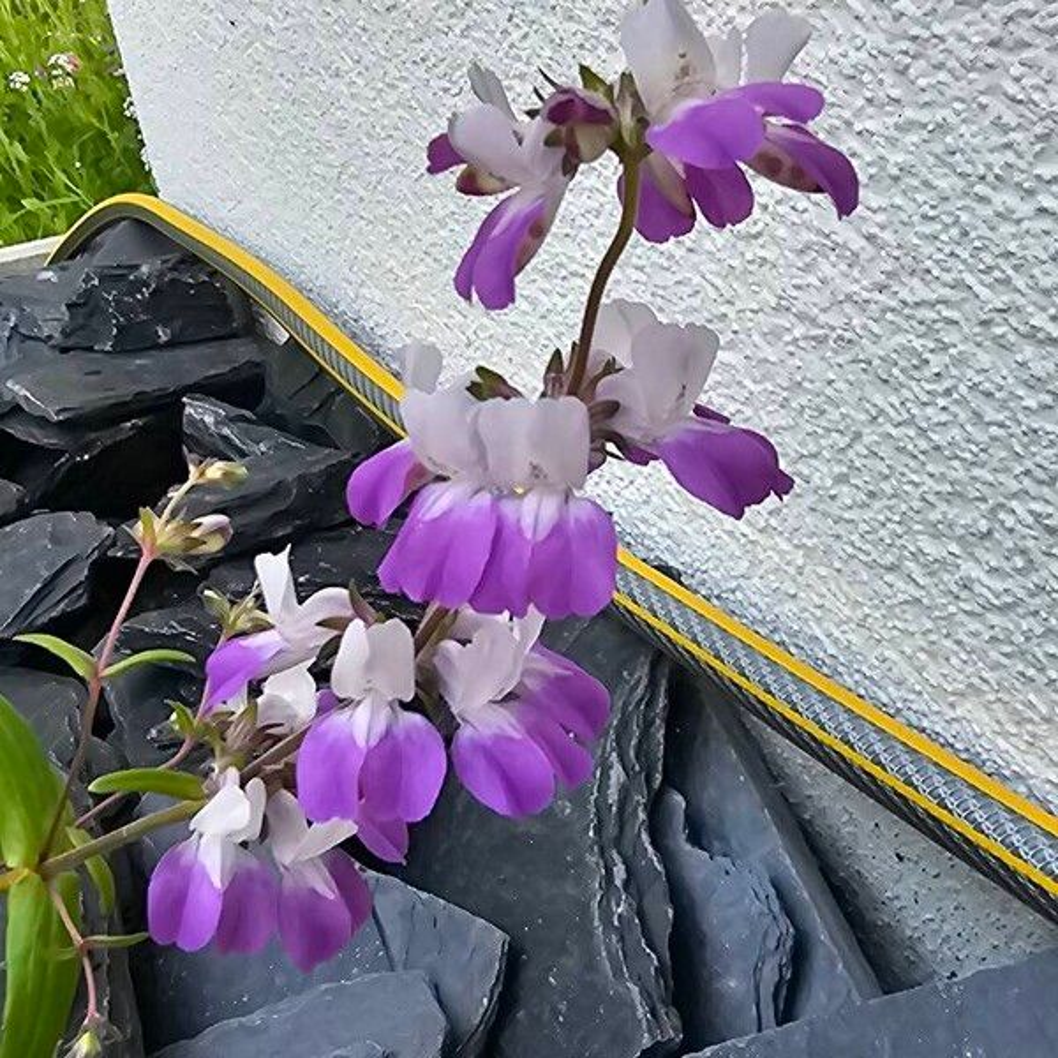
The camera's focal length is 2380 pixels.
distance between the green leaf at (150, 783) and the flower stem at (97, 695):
3.8 centimetres
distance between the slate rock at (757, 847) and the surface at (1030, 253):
17.1 centimetres
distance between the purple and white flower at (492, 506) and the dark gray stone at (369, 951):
24.1 centimetres
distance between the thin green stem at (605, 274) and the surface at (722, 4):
21.2 centimetres
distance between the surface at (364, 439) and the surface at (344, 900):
37.1 centimetres
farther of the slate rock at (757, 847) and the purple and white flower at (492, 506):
the slate rock
